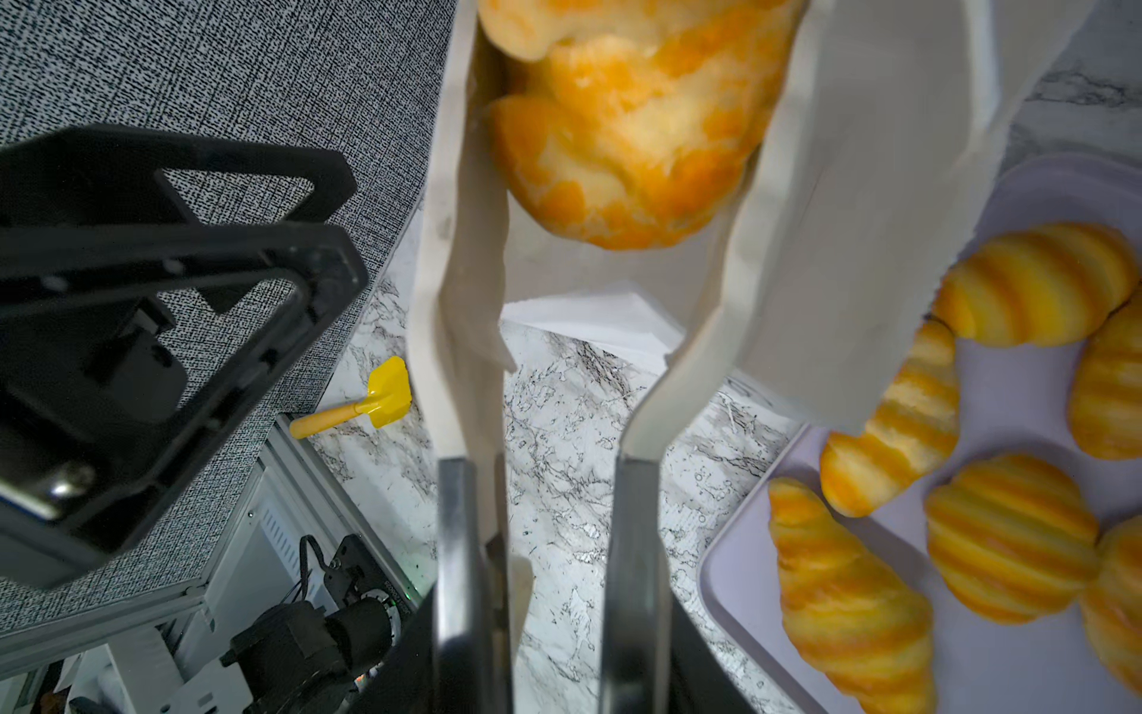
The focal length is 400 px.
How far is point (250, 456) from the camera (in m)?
0.588
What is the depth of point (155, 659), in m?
0.593
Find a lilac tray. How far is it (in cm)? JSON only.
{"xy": [1029, 667], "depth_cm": 23.9}
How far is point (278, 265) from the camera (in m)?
0.091
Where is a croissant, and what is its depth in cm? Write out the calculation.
Pixel: (854, 618)
Opposite edges: (799, 653), (884, 563)
Span in the image = √((884 - 799)² + (653 - 563)²) = 124 px
True span ≈ 7.7 cm
Depth = focal length · true span / span in the image = 400 · 7.7 / 124 = 24.8 cm
